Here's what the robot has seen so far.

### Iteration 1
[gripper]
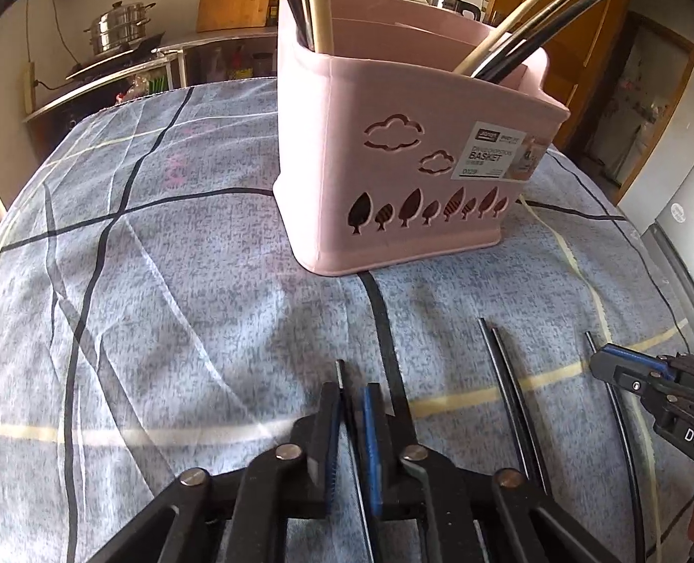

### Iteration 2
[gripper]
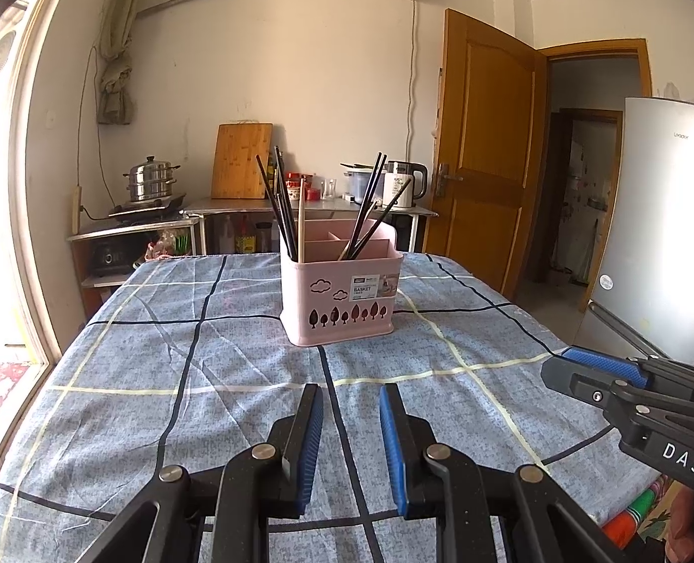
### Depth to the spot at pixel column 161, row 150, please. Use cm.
144.4 cm

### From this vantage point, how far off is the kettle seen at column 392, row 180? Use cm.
139.5 cm

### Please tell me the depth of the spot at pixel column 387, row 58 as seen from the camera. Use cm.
152.2 cm

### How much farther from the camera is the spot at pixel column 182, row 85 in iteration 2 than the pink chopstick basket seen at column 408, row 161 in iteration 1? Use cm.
120.6 cm

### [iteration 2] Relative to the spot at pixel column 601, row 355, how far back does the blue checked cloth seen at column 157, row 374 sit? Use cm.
16.3 cm

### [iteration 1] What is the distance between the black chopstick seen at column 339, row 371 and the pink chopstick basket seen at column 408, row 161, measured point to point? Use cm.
9.5 cm

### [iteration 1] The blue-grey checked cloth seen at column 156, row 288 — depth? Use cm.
14.1 cm

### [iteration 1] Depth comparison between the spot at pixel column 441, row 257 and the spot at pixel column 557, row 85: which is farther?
the spot at pixel column 557, row 85

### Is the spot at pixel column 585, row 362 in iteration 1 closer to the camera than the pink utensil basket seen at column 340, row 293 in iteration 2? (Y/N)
Y

